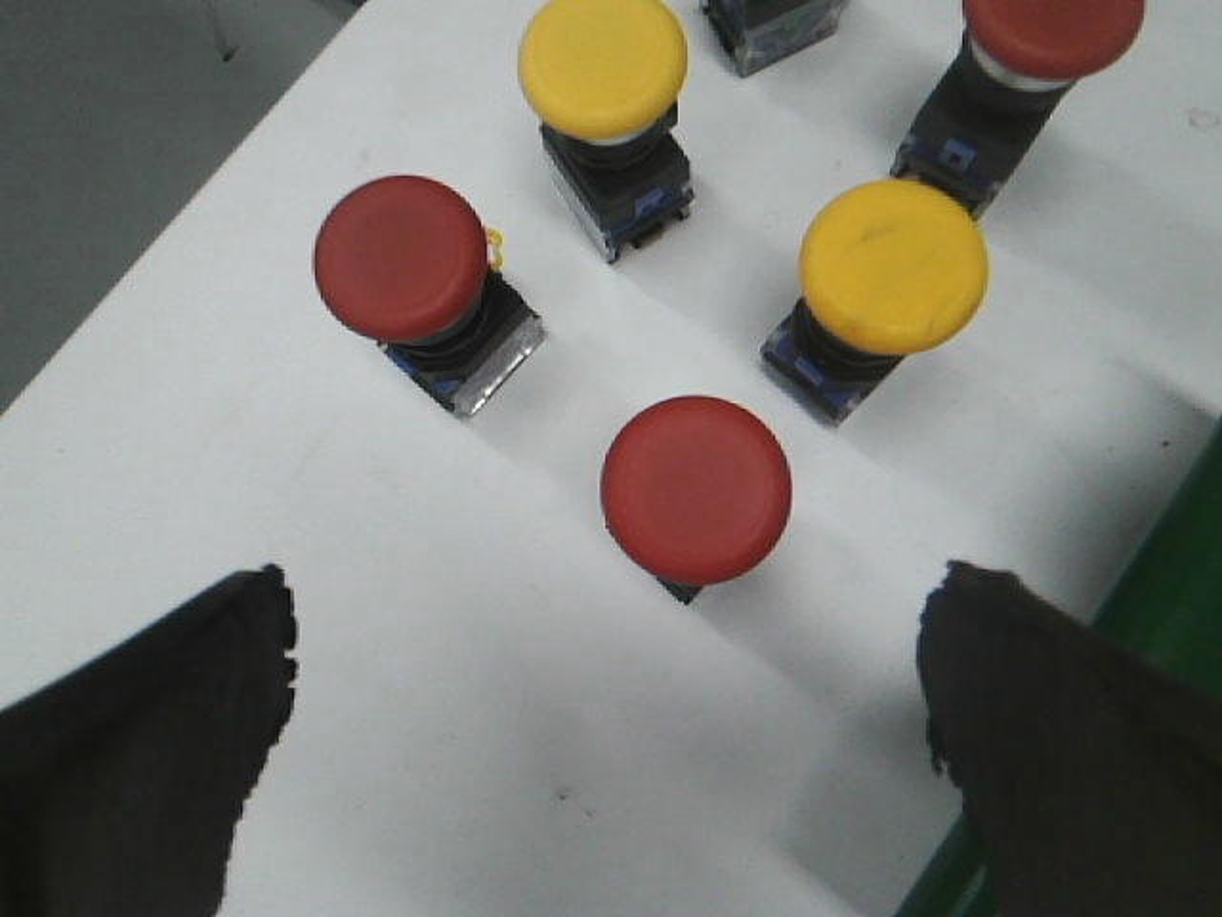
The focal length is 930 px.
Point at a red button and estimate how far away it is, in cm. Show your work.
Position in the image: (697, 488)
Edge pixels: (629, 423), (762, 556)
Span in pixels = √((762 − 629)² + (556 − 423)²) = 188 px
True span ≈ 3.8 cm
Depth = focal length × true span / span in pixels = 930 × 3.8 / 188 = 18.8 cm
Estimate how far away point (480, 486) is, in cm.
26.6
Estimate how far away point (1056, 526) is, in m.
0.251
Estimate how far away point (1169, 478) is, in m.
0.252
